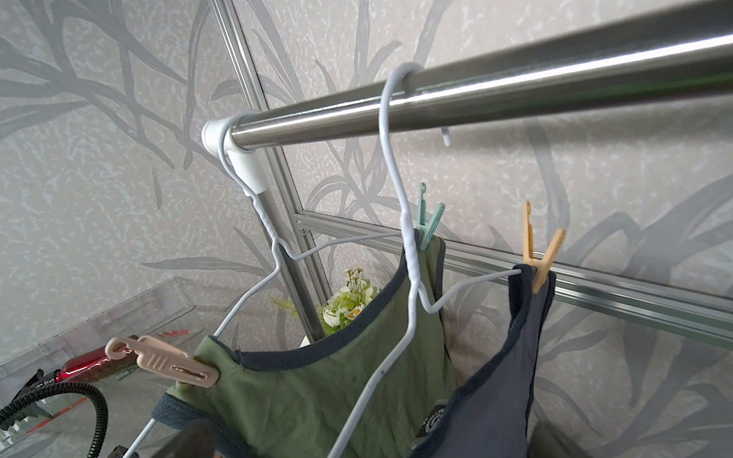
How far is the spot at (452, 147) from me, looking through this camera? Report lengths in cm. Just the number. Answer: 45.5
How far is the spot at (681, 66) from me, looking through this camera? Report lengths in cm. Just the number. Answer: 8.2
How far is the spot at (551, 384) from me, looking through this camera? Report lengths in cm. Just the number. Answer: 50.6
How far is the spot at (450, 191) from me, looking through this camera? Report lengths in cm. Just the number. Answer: 48.9
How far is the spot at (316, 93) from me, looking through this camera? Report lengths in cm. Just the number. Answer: 60.6
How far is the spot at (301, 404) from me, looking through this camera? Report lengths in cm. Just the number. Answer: 29.5
